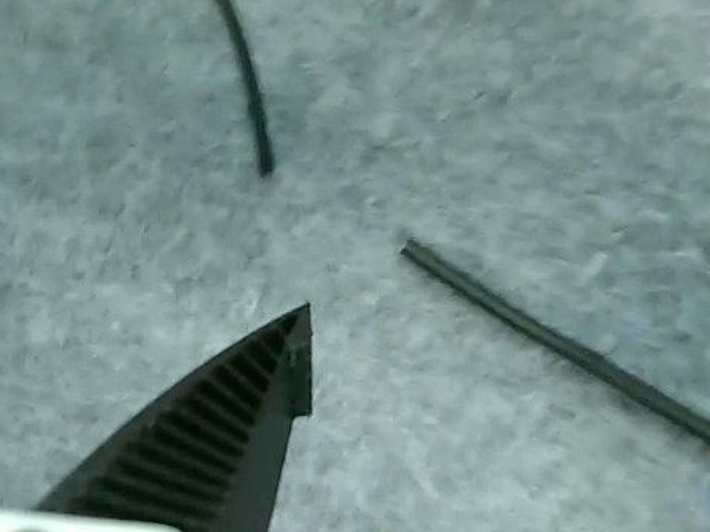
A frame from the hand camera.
(1) What's the camera depth reading for the point at <652, 71>, in centimeters?
Solution: From the viewpoint of this photo, the point at <652, 71> is 17 cm away.
(2) What's the camera depth reading for the point at <91, 254>, in centimeters?
Solution: From the viewpoint of this photo, the point at <91, 254> is 19 cm away.
(3) What's the camera depth reading for the point at <491, 462>, in centimeters?
Solution: From the viewpoint of this photo, the point at <491, 462> is 18 cm away.
(4) What's the camera depth reading for the point at <522, 450>, in centimeters?
Solution: From the viewpoint of this photo, the point at <522, 450> is 18 cm away.
(5) What's the camera depth reading for the point at <3, 121>, in centimeters?
Solution: From the viewpoint of this photo, the point at <3, 121> is 19 cm away.
(6) What's the camera depth reading for the point at <641, 118>, in centimeters?
Solution: From the viewpoint of this photo, the point at <641, 118> is 17 cm away.
